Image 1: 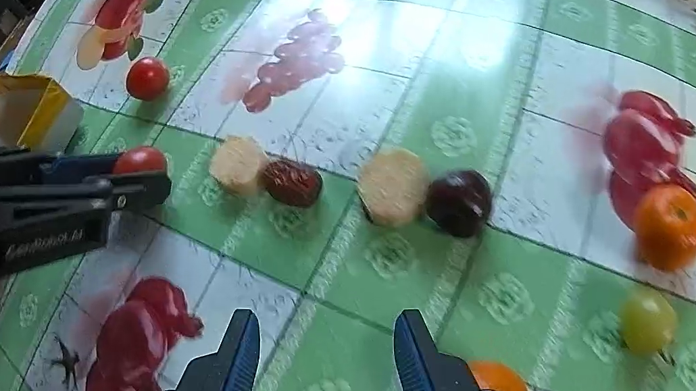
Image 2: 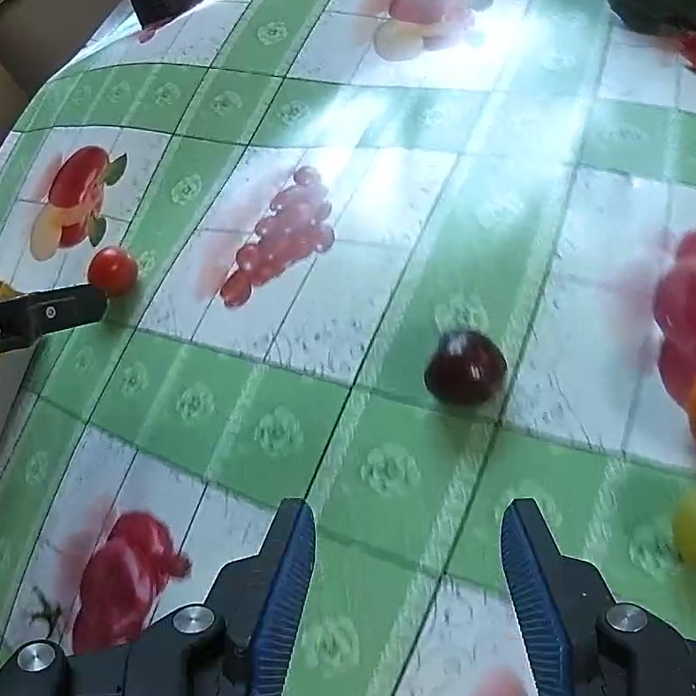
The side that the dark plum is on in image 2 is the right.
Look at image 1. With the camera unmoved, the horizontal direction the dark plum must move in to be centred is left.
